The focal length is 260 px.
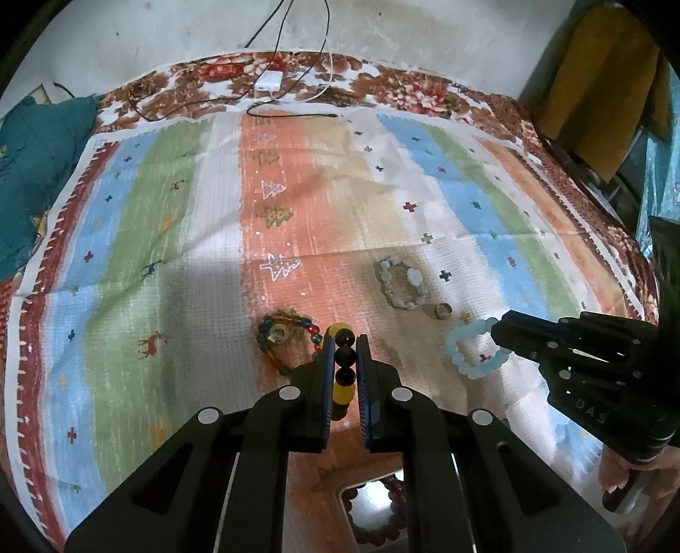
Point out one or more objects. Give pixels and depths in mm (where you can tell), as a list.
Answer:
- striped cloth [191, 204]: 292 mm
- dark red bracelet [373, 534]
- box [373, 502]: 160 mm
- blue bracelet [471, 351]

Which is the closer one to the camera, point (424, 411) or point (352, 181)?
point (424, 411)

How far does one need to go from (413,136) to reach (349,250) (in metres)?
0.397

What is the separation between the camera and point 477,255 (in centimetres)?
33.6

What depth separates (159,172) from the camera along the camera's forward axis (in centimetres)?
31.6

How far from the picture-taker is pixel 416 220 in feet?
1.149

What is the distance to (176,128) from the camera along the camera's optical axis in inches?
15.31

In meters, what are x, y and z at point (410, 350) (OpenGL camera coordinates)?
(0.066, -0.069, -0.248)

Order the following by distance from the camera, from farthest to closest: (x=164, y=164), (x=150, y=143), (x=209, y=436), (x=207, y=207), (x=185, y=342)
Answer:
(x=150, y=143) > (x=164, y=164) > (x=207, y=207) > (x=185, y=342) > (x=209, y=436)

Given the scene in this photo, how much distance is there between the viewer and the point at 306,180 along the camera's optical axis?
1.169 feet

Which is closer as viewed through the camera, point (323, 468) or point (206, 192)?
point (323, 468)

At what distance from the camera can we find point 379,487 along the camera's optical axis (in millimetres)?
169

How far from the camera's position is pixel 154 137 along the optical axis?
36.8 cm

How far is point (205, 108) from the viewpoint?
448 mm

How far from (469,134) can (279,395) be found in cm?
84.3

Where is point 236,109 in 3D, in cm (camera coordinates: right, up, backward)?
(-24.1, 38.4, -45.6)

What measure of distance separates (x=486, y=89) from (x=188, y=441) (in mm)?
1380

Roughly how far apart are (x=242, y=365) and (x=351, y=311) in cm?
11.7
